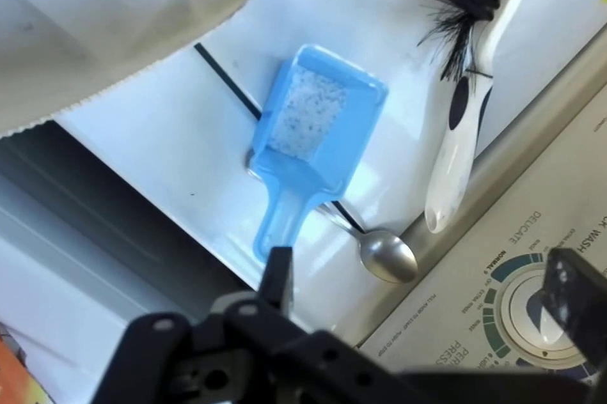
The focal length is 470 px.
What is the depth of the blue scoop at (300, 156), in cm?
26.7
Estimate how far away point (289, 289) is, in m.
0.140
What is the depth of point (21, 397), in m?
0.250
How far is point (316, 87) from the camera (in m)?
0.289
